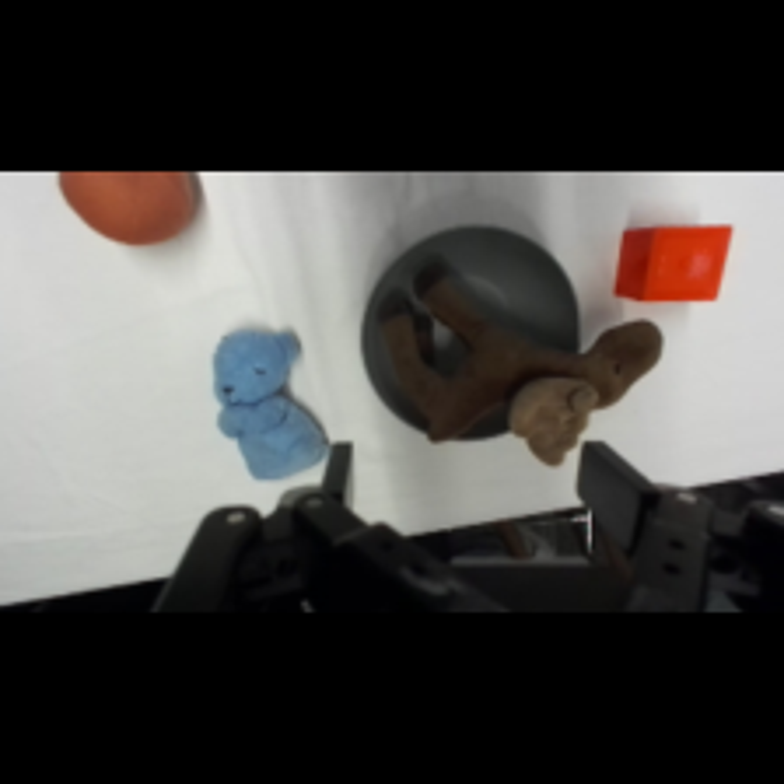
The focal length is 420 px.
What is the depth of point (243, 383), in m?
0.380
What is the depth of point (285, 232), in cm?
38.4
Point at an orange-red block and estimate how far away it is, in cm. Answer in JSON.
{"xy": [684, 264], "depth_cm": 32.5}
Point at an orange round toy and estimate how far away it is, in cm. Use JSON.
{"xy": [131, 208], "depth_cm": 32.3}
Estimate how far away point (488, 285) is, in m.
0.381
